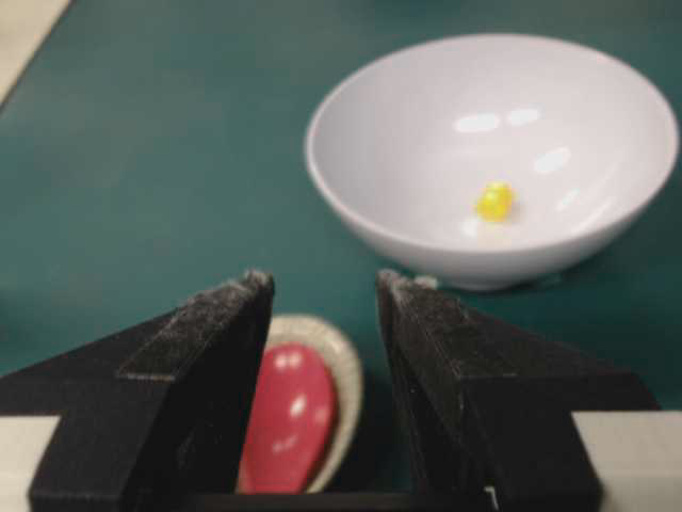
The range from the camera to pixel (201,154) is 43 cm.
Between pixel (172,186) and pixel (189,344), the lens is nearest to pixel (189,344).
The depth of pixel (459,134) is 36 cm.
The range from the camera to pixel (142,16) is 59 cm.
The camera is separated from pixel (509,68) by 36 cm.
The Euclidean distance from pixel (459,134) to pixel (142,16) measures 35 cm.
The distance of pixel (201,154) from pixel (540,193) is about 21 cm.
